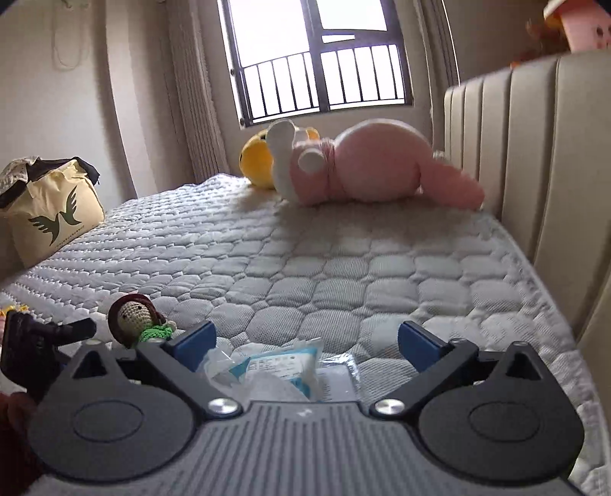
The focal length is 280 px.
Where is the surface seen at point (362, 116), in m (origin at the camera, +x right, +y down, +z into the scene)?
(0.412, -1.006, 1.821)

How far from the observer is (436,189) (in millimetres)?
567

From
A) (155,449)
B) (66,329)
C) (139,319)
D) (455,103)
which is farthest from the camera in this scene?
(455,103)

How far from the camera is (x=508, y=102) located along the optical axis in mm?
393

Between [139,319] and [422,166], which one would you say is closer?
[139,319]

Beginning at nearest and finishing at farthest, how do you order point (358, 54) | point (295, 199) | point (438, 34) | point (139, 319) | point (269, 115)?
point (139, 319) < point (295, 199) < point (438, 34) < point (358, 54) < point (269, 115)

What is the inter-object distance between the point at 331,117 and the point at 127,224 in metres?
1.55

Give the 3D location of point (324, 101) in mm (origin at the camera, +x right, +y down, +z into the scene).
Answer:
(140, -1155, 1884)

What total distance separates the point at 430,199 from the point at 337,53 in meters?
1.74

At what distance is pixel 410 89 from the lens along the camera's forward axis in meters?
1.66

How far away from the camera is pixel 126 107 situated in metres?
1.51

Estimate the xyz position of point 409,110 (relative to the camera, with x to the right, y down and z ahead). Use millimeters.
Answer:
(726, -1026, 1702)

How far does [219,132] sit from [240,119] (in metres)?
0.20

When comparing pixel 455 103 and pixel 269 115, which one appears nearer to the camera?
pixel 455 103

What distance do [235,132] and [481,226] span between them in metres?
2.11

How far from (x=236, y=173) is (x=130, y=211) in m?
1.13

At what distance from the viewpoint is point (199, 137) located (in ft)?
6.85

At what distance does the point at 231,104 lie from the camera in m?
2.00

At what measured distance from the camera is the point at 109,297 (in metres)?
0.47

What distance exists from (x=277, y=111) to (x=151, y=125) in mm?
1012

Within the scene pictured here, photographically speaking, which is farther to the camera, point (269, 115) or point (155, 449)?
point (269, 115)

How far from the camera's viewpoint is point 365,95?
5.902 feet

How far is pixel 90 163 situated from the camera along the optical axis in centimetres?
138.2
